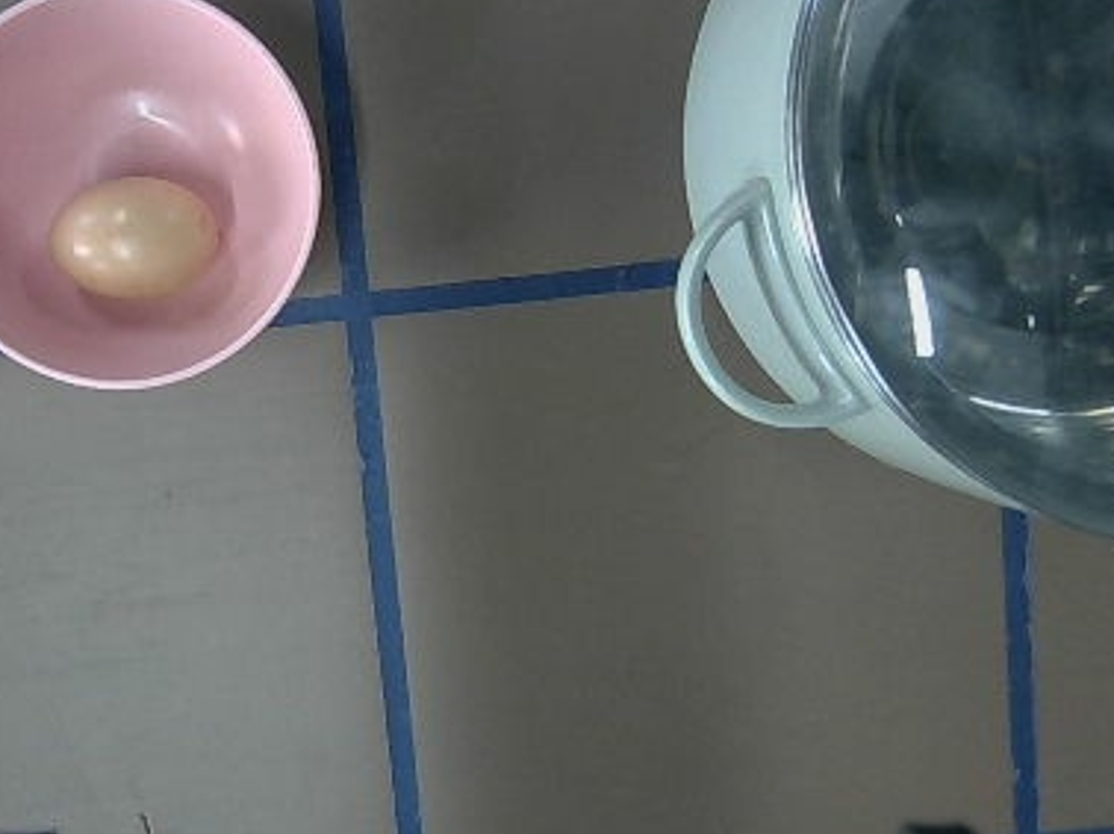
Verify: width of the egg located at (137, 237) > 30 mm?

yep

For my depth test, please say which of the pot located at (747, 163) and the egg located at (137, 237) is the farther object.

the egg

